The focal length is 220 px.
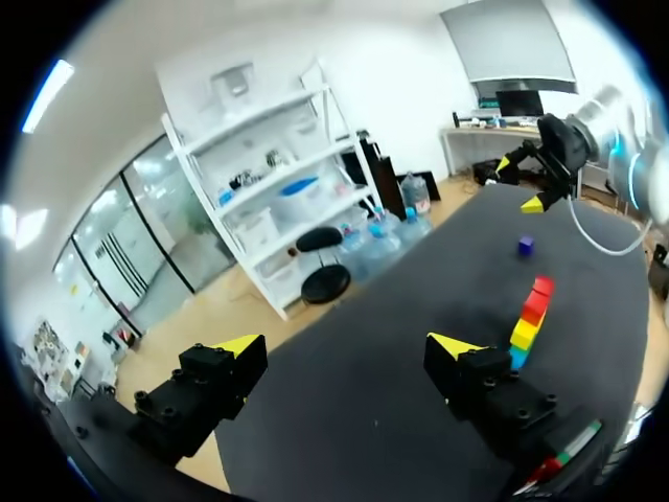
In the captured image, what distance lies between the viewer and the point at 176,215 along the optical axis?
2.39m

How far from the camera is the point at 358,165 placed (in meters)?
1.87

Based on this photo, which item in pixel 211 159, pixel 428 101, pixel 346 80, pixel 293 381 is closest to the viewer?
pixel 293 381

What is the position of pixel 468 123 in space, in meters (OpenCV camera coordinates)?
(1.529, -1.621, 2.036)

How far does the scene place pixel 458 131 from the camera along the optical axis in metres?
2.08

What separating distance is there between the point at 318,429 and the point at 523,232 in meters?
0.65

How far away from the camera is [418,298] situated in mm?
438

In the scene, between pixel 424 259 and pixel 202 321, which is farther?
pixel 202 321

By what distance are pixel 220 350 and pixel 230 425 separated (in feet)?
1.44

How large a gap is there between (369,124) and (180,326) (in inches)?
132.97

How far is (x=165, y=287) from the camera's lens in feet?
8.49

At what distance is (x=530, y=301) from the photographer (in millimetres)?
202

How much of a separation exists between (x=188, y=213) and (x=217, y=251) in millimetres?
758

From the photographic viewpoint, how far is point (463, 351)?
0.251 feet

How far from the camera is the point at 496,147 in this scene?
2323mm

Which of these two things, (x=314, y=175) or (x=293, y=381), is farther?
(x=314, y=175)

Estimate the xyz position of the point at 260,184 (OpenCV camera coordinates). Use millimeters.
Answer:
(-544, -461, 1305)
